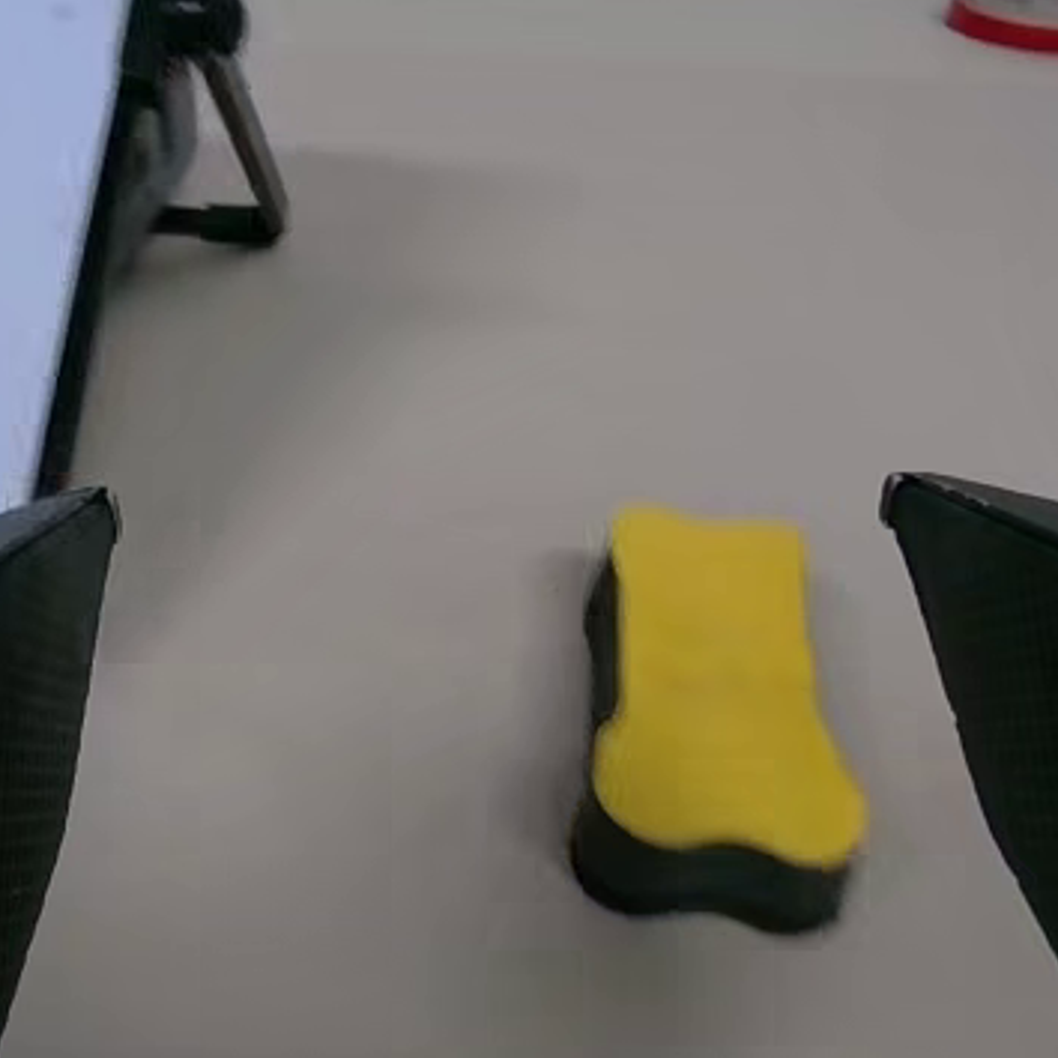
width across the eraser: 3 cm
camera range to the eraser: 17 cm
